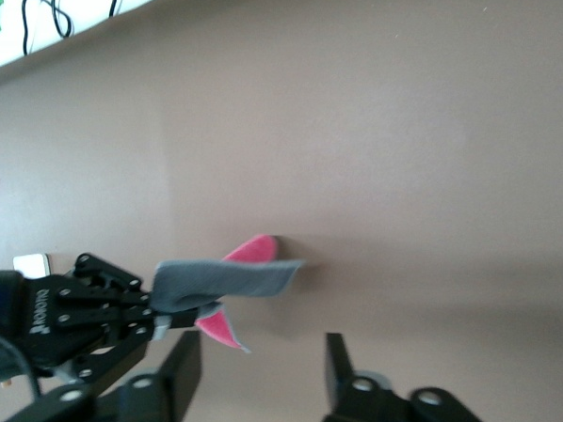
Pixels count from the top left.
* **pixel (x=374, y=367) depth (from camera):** 48.1 centimetres
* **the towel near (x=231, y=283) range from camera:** 30.0 centimetres
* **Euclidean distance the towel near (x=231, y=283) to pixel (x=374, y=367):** 28.9 centimetres
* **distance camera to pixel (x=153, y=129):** 63.1 centimetres
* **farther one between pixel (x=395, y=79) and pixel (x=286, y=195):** Pixel (x=286, y=195)
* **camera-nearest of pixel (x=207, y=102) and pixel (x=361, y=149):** Pixel (x=361, y=149)
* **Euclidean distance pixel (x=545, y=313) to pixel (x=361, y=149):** 28.3 centimetres
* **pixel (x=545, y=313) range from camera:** 39.2 centimetres
